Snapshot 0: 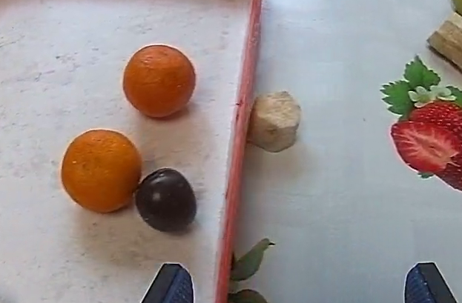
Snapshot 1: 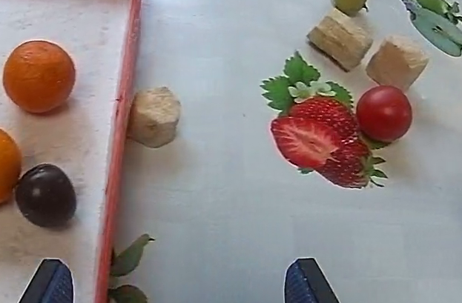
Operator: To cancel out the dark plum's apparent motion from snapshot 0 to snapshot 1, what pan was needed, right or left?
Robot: left
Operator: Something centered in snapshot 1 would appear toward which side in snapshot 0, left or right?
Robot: right
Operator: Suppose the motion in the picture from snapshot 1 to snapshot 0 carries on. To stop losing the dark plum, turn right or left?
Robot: right
